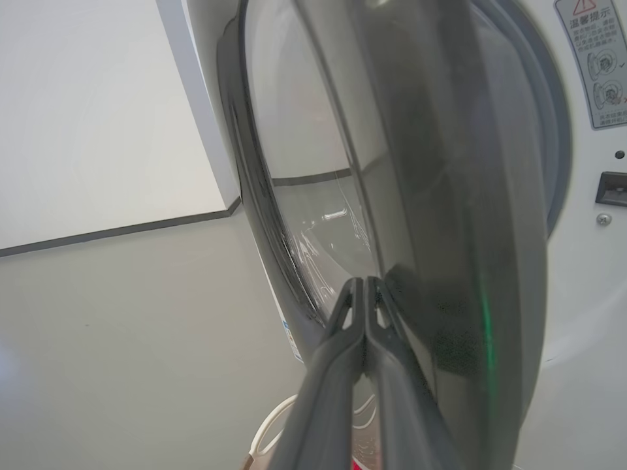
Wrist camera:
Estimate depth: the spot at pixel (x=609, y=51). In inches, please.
5.8
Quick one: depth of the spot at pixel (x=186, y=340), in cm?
83.5
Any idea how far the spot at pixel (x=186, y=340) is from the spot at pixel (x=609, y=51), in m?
0.910
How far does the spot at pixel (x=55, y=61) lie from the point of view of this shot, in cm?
128.0
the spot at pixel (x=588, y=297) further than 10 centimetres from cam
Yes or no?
yes
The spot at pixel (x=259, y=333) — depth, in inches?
31.4
